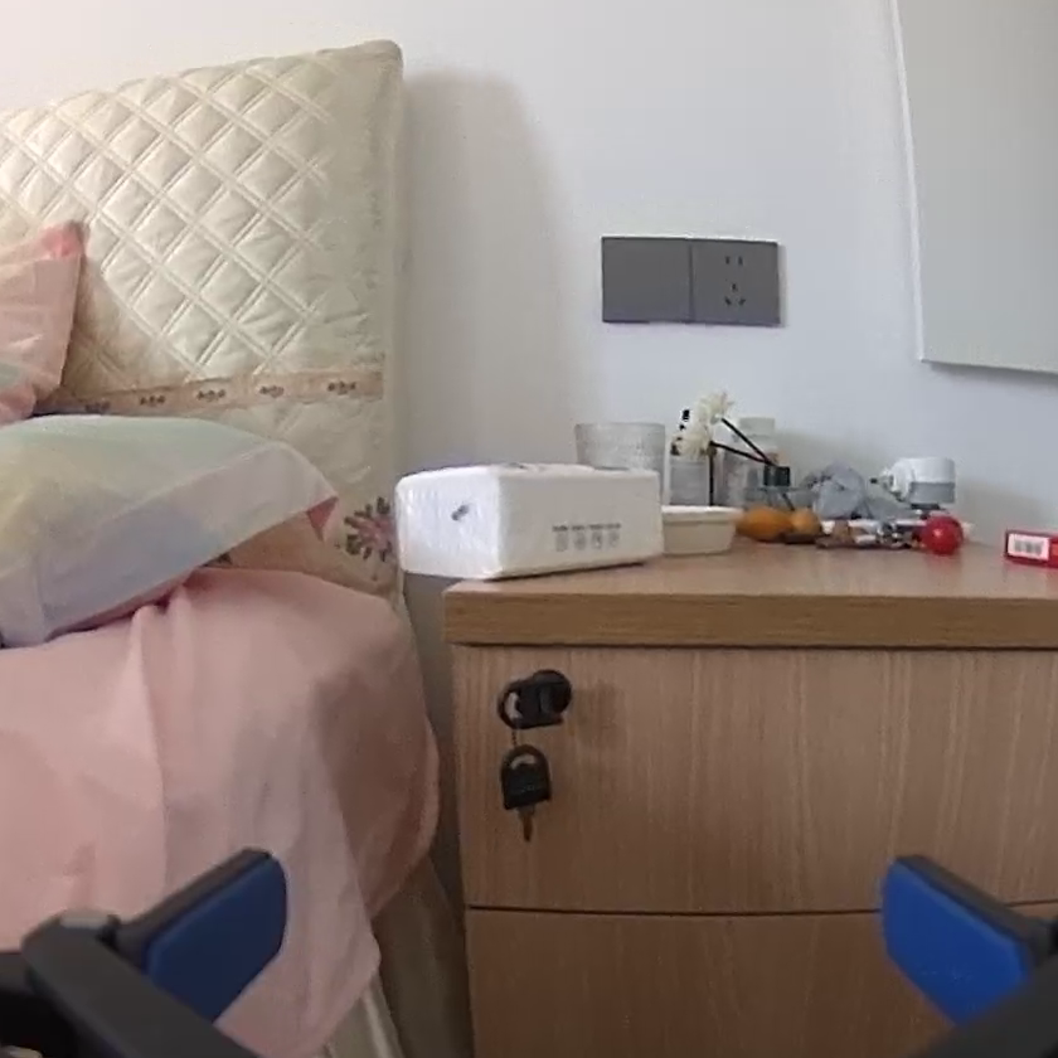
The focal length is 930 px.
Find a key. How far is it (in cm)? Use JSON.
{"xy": [524, 770], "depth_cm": 44.7}
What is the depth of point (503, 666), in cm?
46.0
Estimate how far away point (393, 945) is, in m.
0.603
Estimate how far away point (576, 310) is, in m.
0.867
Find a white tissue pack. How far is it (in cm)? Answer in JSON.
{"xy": [461, 519], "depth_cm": 49.8}
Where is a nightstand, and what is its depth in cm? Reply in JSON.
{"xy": [782, 718], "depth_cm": 46.0}
